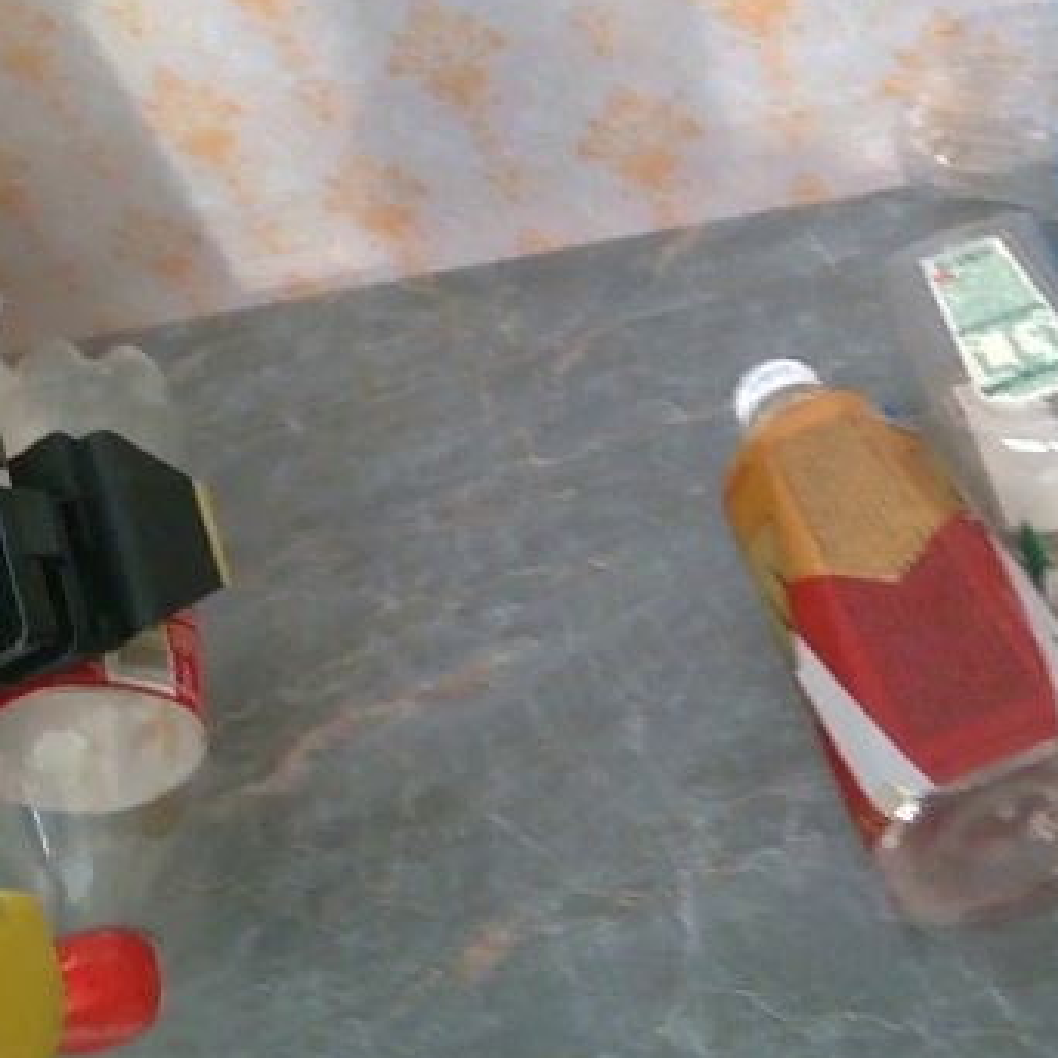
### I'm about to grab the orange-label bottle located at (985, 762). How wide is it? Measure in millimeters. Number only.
61

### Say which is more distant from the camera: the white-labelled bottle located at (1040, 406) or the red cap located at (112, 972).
white-labelled bottle

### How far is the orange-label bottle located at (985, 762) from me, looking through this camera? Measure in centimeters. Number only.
26.0

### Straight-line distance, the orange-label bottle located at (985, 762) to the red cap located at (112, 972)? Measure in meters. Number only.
0.213

